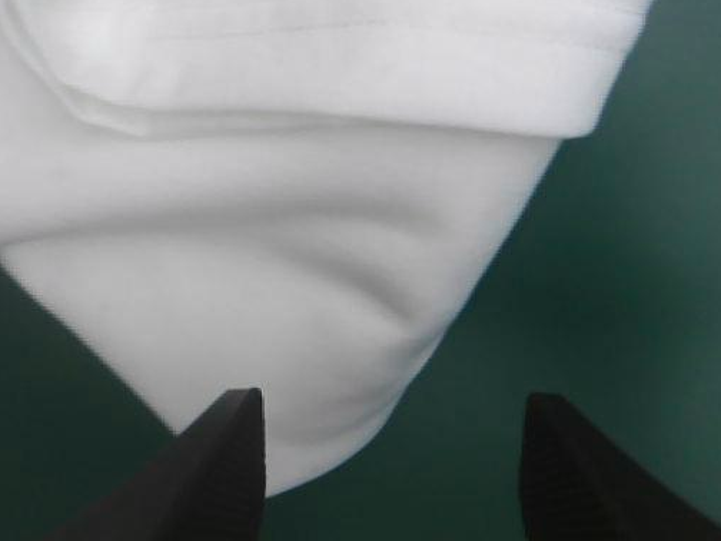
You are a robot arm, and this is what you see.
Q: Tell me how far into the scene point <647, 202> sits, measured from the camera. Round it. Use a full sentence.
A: The picture puts point <647, 202> at a depth of 16 cm.
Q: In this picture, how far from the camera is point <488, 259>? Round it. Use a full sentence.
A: The range from the camera to point <488, 259> is 17 cm.
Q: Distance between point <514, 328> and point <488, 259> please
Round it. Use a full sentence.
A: From point <514, 328> to point <488, 259> it is 2 cm.
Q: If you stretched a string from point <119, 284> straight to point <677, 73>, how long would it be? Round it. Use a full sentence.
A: The 3D distance between point <119, 284> and point <677, 73> comes to 15 cm.
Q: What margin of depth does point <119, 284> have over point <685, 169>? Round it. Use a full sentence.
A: The depth offset of point <119, 284> relative to point <685, 169> is 4 cm.
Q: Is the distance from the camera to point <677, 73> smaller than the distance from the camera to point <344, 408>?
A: yep
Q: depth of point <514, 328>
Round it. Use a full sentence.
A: In camera coordinates, point <514, 328> has a depth of 18 cm.
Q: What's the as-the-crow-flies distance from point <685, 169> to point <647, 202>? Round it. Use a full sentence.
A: The vector from point <685, 169> to point <647, 202> has a length of 1 cm.
